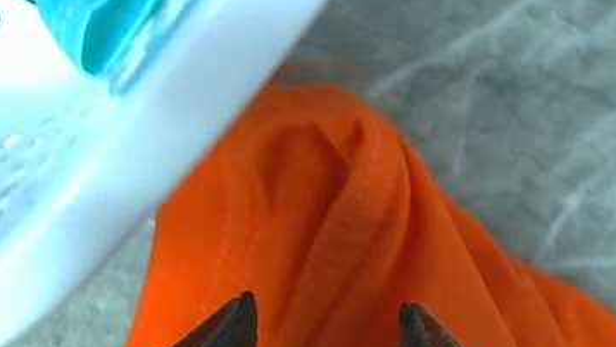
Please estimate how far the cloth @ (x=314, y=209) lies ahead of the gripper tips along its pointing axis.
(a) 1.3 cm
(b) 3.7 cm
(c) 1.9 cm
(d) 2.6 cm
b
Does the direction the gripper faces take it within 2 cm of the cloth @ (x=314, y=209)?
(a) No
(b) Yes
b
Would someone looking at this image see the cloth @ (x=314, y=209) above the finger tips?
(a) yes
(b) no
a
